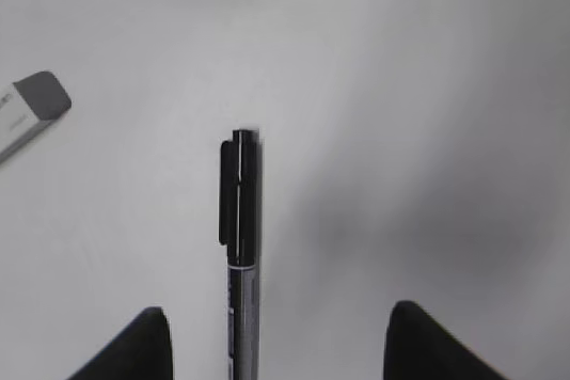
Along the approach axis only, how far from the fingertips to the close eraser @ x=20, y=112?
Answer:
9.3 cm.
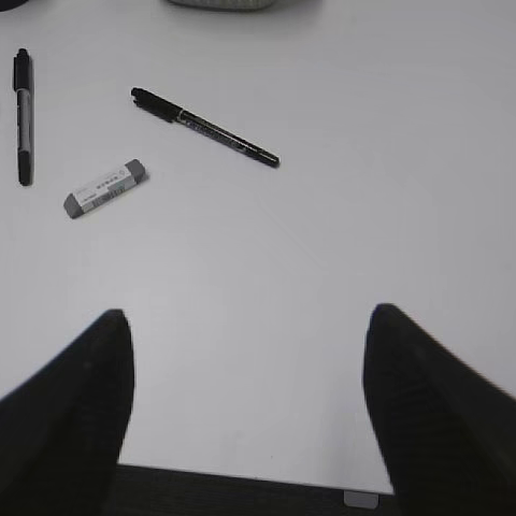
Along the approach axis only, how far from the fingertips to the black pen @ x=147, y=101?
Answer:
34.1 cm.
